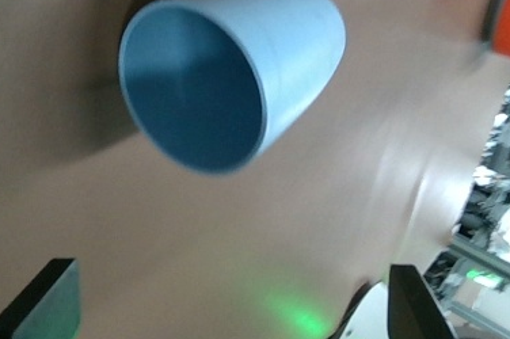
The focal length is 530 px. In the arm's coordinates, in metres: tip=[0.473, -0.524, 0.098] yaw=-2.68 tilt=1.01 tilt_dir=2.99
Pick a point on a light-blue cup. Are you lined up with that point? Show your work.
Light-blue cup: at (223, 67)
Spot straight below the gripper: (39, 158)
Error right in the picture ≈ 0.093 m
Error up in the picture ≈ 0.006 m
Picture right, in the arm's axes = (cos(yaw), sin(yaw)) = (cos(-2.68), sin(-2.68)) = (-0.895, -0.445)
Picture up, in the arm's axes = (-sin(yaw), cos(yaw)) = (0.445, -0.895)
Move = error right × picture right + error up × picture up = 0.093 × (-0.895, -0.445) + 0.006 × (0.445, -0.895) = (-0.081, -0.047) m
Target = tip + move = (0.473, -0.524) + (-0.081, -0.047) = (0.392, -0.571) m
Distance to move = √((-0.081)² + (-0.047)²) = 0.094 m
Lined up (within 0.02 m)? 0.094 ≥ 0.02, so no
